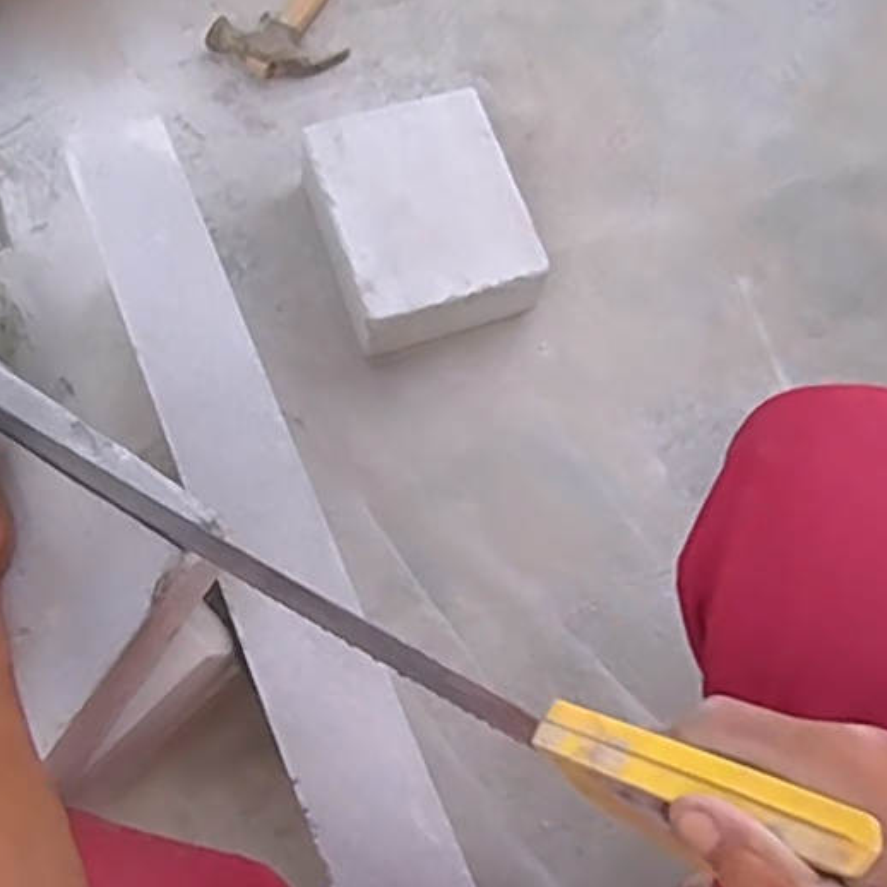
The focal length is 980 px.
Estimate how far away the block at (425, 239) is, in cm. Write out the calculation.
Edge pixels: (386, 105), (464, 331)
Actual size: about 20.8 cm
Size in the image = sqrt((464 - 386)^2 + (331 - 105)^2) = 239 px
Distance from the camera = focal length * actual size / size in the image = 980 * 20.8 / 239 = 85.3 cm
